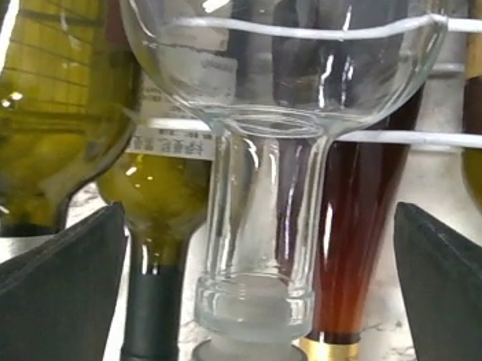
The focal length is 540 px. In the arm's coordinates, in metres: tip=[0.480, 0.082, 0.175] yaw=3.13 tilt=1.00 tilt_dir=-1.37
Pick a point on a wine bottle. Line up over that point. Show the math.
Wine bottle: at (364, 172)
Where the gripper would land: (257, 219)
Error right in the picture ~ 0.014 m
Error up in the picture ~ 0.017 m
Picture right, in the arm's axes = (cos(yaw), sin(yaw)) = (cos(3.13), sin(3.13)) = (-1.000, 0.012)
Picture up, in the arm's axes = (-sin(yaw), cos(yaw)) = (-0.012, -1.000)
Move = error right * picture right + error up * picture up = 0.014 * (-1.000, 0.012) + 0.017 * (-0.012, -1.000) = (-0.014, -0.017) m
Target = tip + move = (0.480, 0.082) + (-0.014, -0.017) = (0.466, 0.065) m
Distance to move = sqrt((-0.014)**2 + (-0.017)**2) = 0.022 m
Lined up already (within 0.02 m)? 0.022 >= 0.02, so no
